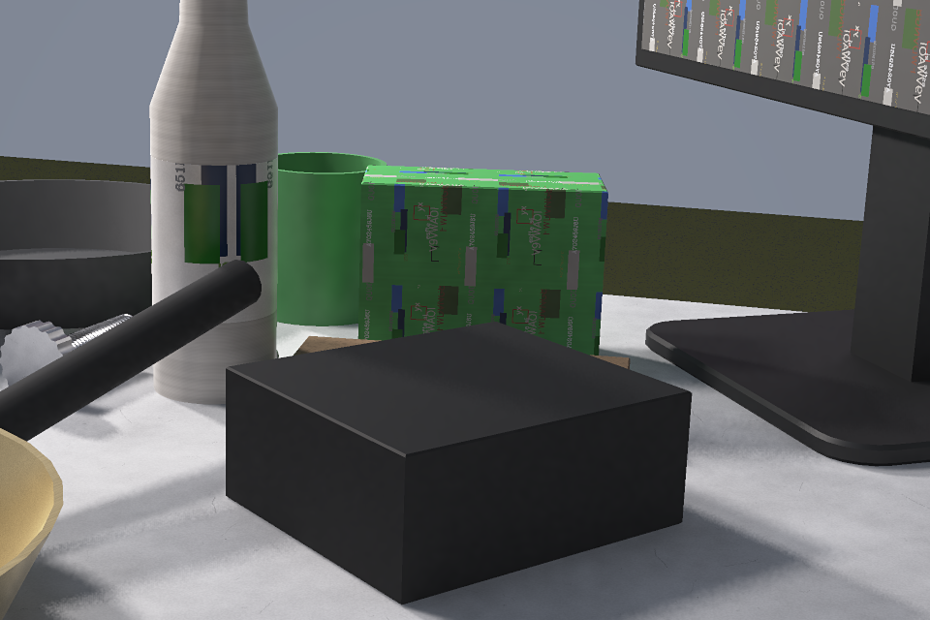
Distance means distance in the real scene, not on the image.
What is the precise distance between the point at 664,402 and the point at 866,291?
26.4 centimetres

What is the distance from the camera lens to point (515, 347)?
26.49 inches

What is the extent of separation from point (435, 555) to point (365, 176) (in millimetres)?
308

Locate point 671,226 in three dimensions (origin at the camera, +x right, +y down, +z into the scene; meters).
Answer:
(0.636, -0.258, 4.909)

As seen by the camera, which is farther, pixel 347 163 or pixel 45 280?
pixel 347 163

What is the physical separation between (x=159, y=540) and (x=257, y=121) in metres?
0.22

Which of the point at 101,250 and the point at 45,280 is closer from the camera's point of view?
the point at 45,280

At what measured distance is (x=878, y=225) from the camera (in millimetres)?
823

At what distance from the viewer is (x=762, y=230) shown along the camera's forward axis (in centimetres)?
490.2

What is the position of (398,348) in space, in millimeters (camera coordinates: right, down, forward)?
(-28, 16, 665)

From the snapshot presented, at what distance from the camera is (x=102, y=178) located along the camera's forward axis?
5343 millimetres

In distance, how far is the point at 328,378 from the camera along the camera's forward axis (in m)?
0.62

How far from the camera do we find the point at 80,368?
63.3cm

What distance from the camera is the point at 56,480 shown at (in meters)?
0.53

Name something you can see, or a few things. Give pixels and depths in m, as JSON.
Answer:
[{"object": "mug", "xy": [320, 237], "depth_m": 0.890}]

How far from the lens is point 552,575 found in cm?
58.2

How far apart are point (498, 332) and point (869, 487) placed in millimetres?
172

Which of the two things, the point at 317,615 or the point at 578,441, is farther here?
the point at 578,441
